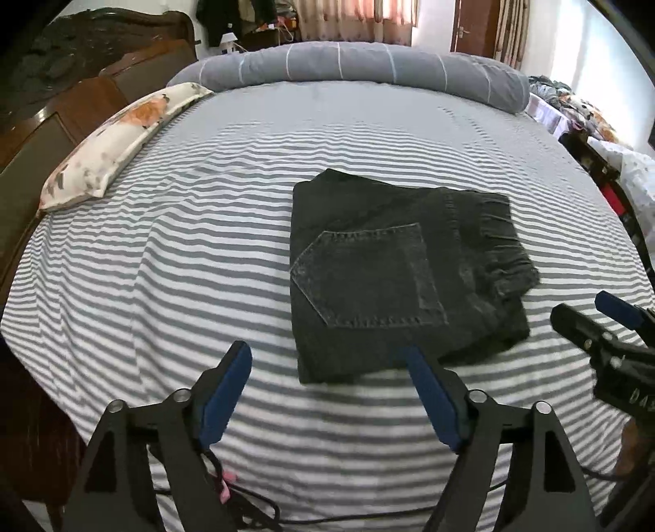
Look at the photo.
Prompt: How far does the spot at pixel 389,197 lie from the point of view of this shot (centimeters)? Reply in plain English.
Response: The range from the camera to the spot at pixel 389,197 is 28.4 cm.

Prompt: How far is the long grey bolster at pixel 360,66 from me, looking through this camera (centimeters)? Reply in plain English.
Response: The distance from the camera to the long grey bolster at pixel 360,66 is 66.1 cm.

Prompt: Is it the case that the spot at pixel 276,319 lies farther from the camera than the bed at pixel 205,254? (yes/no)
Response: no

Prompt: Depth order question: does the spot at pixel 513,240 come after the spot at pixel 418,142 going away from the camera? (yes/no)
Response: no

